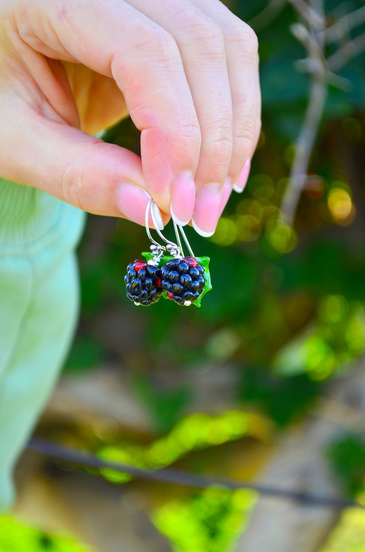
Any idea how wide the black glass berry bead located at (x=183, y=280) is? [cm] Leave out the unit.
1.4
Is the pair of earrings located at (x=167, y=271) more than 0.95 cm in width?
yes
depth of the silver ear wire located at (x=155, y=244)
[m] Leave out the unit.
0.250
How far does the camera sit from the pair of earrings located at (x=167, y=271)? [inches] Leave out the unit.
9.2
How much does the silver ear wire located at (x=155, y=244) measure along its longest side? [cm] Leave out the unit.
2.0
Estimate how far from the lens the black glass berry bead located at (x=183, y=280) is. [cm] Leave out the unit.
23.1
